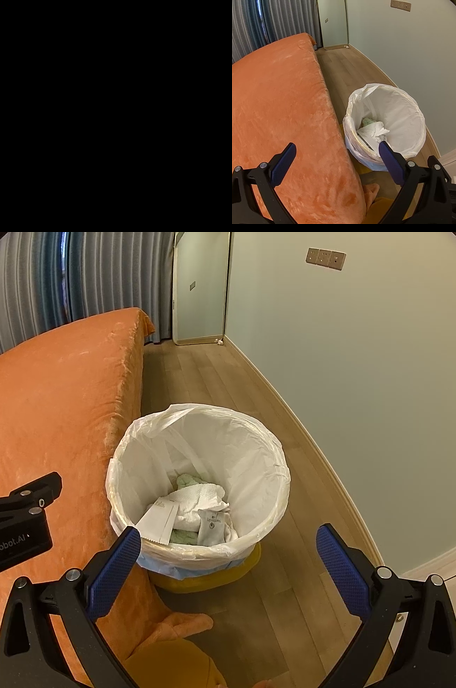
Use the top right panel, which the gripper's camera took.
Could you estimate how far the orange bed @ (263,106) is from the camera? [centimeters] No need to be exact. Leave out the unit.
32
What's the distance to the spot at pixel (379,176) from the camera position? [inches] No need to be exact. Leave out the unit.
24
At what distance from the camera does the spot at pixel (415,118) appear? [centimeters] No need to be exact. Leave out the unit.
30
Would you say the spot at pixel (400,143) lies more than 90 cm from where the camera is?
no
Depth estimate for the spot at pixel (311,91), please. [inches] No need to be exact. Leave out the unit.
14
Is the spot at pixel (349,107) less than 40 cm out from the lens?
yes
